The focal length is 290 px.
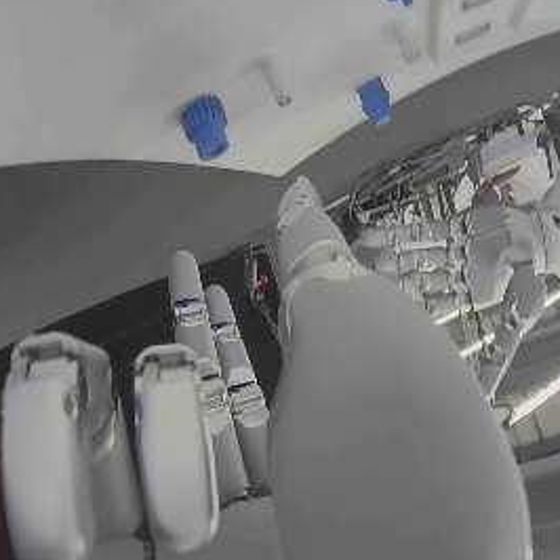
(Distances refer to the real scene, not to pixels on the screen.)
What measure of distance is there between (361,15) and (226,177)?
15.0 cm

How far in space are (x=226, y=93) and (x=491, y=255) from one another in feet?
0.836

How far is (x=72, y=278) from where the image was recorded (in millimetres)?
228

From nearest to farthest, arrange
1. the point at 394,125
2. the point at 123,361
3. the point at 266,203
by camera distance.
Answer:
the point at 394,125, the point at 266,203, the point at 123,361

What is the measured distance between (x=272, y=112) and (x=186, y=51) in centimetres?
8.2

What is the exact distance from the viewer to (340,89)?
175mm

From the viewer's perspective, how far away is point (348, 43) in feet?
0.428

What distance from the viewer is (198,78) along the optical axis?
112 mm

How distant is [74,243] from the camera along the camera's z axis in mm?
178

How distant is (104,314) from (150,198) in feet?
1.808

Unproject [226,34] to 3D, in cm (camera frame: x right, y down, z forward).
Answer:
(-2.2, -7.7, 9.7)

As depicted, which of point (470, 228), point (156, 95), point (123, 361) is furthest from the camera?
point (123, 361)

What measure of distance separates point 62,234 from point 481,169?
0.978m

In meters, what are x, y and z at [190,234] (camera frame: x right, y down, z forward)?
(-0.106, -0.044, 0.328)

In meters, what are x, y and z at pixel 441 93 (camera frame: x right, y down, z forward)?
(0.163, -0.162, 0.248)

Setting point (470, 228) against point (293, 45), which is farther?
point (470, 228)

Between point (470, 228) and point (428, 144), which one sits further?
point (428, 144)

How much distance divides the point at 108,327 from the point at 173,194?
552 millimetres

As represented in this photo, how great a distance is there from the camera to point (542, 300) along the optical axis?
0.609 ft

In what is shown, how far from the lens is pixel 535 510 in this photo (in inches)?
68.27

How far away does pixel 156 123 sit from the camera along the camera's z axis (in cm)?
12.3

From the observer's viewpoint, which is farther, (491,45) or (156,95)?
(491,45)

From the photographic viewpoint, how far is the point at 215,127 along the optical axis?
12.8cm
